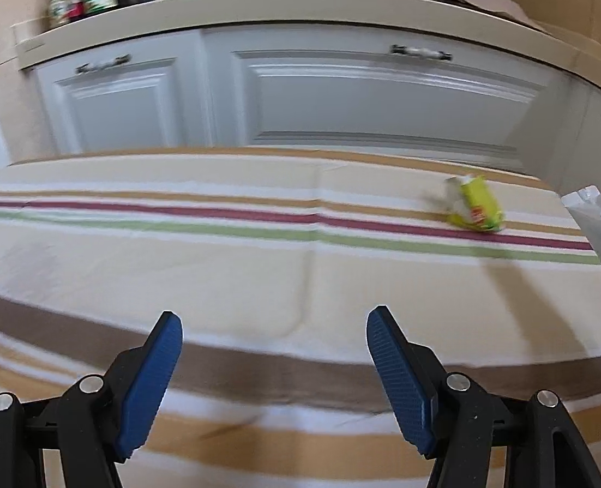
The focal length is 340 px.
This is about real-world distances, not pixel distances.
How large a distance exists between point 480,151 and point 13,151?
1011mm

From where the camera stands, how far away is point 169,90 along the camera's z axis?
54.7 cm

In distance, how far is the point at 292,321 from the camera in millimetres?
187

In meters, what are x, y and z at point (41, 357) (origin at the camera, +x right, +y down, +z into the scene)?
(-0.155, 0.072, 0.149)

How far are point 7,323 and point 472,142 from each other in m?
0.803

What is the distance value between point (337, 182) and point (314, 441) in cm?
22.2

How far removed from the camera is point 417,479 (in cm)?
11.8

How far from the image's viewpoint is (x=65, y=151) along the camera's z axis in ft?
1.992

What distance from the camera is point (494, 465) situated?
0.384 feet

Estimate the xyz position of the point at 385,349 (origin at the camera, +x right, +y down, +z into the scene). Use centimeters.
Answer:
(2.8, 3.4, 10.2)

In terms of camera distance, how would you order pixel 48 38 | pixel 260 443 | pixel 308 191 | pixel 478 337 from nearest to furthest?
pixel 260 443 → pixel 478 337 → pixel 308 191 → pixel 48 38

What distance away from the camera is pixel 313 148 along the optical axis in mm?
652

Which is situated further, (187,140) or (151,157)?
(187,140)

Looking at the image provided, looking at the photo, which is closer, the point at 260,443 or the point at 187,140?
the point at 260,443

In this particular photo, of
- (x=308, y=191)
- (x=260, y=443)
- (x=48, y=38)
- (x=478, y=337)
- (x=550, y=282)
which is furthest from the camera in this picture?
(x=48, y=38)

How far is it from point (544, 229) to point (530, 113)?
1.690 feet

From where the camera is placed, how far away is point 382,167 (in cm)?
32.5

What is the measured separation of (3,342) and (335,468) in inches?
8.56

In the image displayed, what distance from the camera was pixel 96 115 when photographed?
55.9 cm

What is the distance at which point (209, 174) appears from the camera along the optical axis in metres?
0.307

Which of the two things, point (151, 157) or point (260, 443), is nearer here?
point (260, 443)

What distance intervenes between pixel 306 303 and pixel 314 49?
1.620 ft

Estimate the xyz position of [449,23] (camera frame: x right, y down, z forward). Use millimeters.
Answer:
(276, -387, 458)
